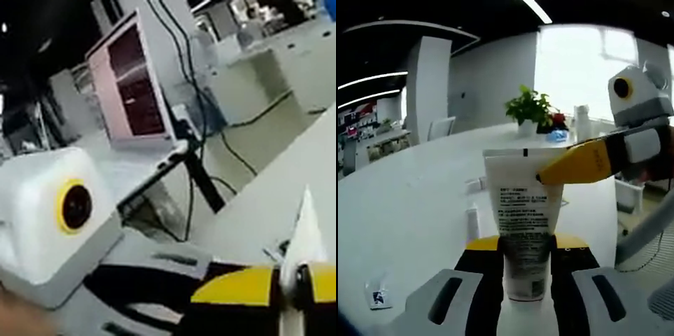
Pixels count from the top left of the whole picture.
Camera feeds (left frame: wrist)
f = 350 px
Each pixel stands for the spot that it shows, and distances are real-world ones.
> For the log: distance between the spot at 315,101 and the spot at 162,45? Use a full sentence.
The actual distance between the spot at 315,101 and the spot at 162,45 is close to 2.3 meters.
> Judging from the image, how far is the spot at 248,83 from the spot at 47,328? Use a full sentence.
In the real scene, the spot at 248,83 and the spot at 47,328 are separated by 3.7 meters, point to point.
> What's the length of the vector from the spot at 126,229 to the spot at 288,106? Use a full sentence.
The vector from the spot at 126,229 to the spot at 288,106 has a length of 3.7 meters.
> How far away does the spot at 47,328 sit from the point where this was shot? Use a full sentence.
The spot at 47,328 appears at a camera distance of 0.2 meters.
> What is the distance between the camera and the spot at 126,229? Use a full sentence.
The range from the camera to the spot at 126,229 is 0.2 meters.
